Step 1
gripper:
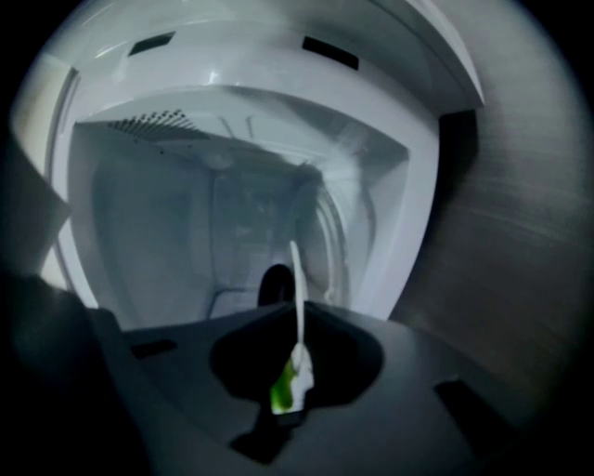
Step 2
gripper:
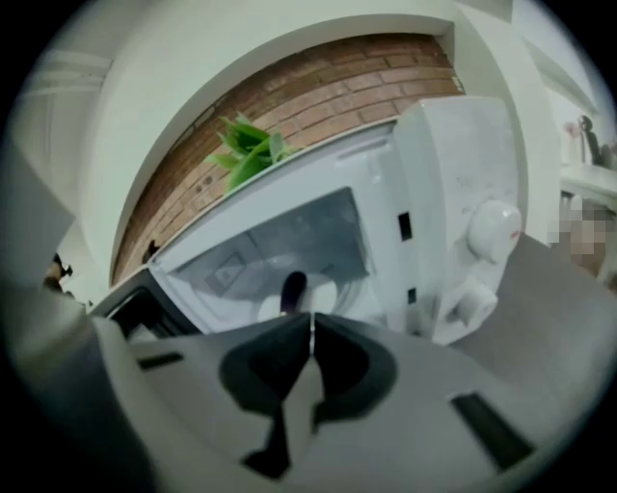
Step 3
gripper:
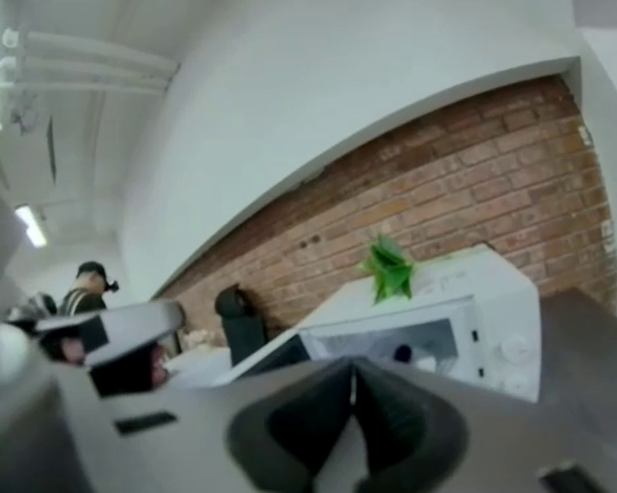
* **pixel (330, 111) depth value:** 547 mm.
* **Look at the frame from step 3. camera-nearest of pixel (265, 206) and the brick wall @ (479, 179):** The brick wall @ (479, 179).
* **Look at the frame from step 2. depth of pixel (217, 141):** 412 mm.
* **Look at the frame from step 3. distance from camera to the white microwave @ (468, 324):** 214 mm.
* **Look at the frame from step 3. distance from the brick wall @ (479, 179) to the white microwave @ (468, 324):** 476 mm.
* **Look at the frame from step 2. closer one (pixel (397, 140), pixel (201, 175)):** Pixel (397, 140).
